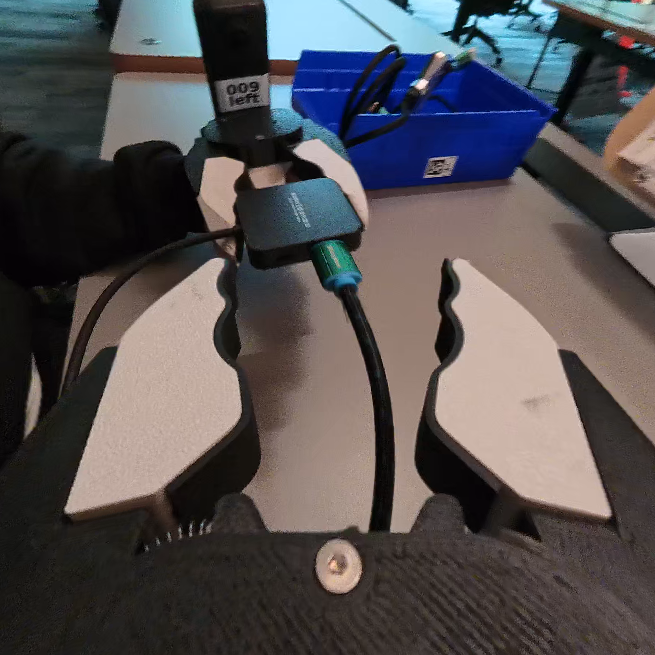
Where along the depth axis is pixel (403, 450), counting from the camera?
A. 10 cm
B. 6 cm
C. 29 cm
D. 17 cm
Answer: C. 29 cm
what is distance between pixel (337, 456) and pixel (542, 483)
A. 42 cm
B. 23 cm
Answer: B. 23 cm
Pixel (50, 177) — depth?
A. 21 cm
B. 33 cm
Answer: B. 33 cm
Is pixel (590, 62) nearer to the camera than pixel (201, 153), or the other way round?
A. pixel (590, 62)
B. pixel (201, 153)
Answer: B. pixel (201, 153)
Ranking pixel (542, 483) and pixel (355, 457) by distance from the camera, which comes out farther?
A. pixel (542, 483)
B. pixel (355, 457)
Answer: B. pixel (355, 457)
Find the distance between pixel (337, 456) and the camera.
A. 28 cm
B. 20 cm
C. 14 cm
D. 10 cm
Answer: A. 28 cm
